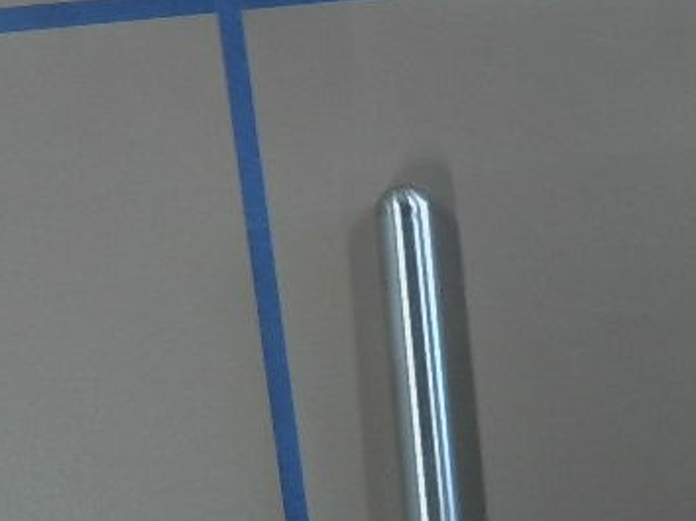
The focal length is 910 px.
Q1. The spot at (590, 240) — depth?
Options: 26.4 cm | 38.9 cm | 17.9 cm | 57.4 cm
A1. 38.9 cm

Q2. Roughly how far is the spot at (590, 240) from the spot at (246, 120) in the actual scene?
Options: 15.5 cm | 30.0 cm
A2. 15.5 cm

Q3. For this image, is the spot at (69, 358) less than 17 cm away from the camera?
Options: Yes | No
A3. No

